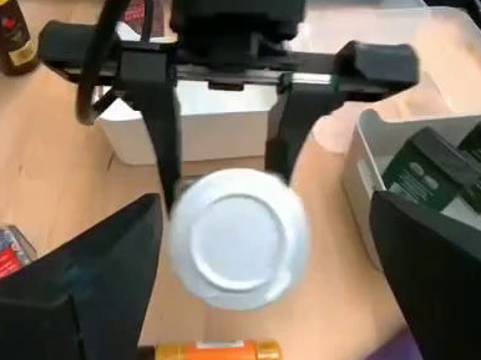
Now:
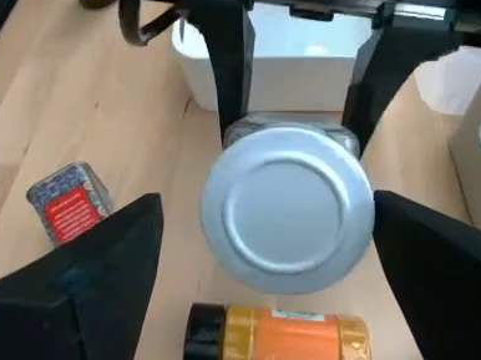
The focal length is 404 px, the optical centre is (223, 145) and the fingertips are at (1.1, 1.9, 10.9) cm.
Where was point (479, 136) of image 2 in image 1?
[358, 169]
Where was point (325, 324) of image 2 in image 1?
[244, 349]
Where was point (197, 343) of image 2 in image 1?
out of view
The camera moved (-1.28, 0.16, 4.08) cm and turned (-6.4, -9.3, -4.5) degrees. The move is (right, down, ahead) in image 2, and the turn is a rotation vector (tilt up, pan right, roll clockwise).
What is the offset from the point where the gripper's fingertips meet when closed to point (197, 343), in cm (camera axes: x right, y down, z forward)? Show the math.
Match in image 1: out of view, so can't triangulate
Depth by eye ≈ 24.4 cm
Right of the camera = (x − centre x) × depth ÷ focal length = (197 − 223) × 24.4 ÷ 404 = -1.6 cm
Down from the camera = (y − centre y) × depth ÷ focal length = (343 − 145) × 24.4 ÷ 404 = 12.0 cm
From the fingertips = (right, down, depth) − fingertips = (-1.6, 12.0, 24.4) − (1.1, 1.9, 10.9) = (-2.7, 10.1, 13.5) cm
Between the fingers? no
